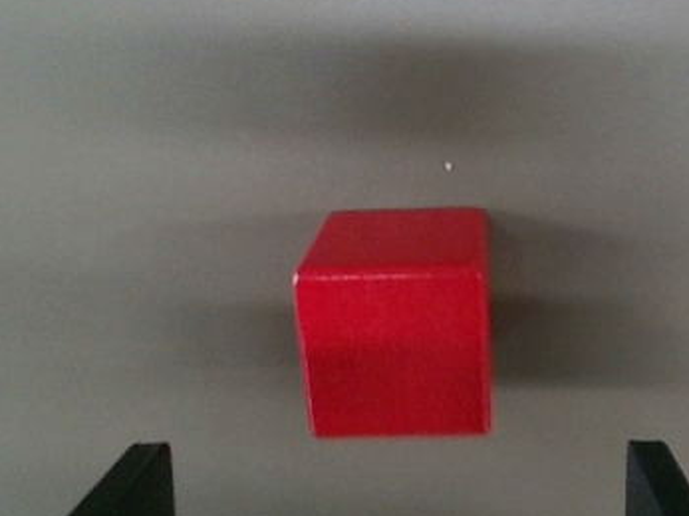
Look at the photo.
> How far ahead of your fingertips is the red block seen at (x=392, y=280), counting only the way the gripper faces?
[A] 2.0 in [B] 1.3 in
B
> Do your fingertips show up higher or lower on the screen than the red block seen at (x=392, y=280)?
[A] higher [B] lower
B
